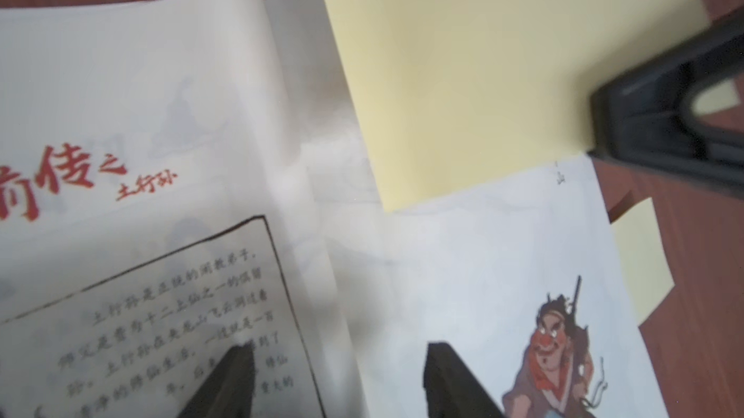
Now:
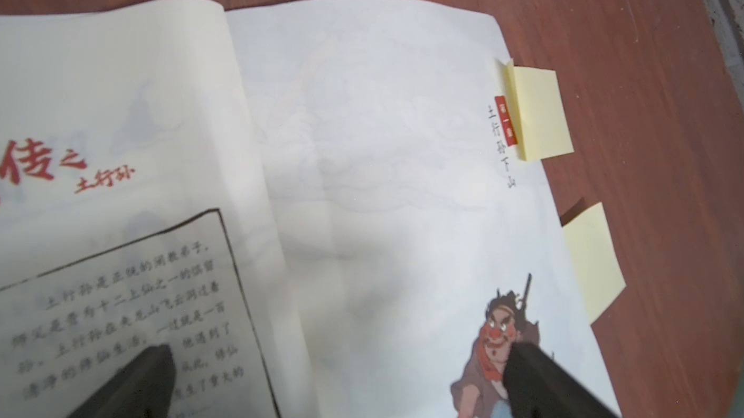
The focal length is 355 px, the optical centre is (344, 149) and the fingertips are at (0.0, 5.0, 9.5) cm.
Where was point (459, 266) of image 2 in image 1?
[508, 270]
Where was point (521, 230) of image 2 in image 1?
[570, 230]
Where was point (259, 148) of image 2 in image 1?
[302, 149]
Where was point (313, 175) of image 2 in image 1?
[358, 176]
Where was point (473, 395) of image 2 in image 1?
[525, 406]
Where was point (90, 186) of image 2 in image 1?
[131, 193]
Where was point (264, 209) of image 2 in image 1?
[311, 215]
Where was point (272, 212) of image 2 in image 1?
[318, 218]
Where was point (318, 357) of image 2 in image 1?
[367, 367]
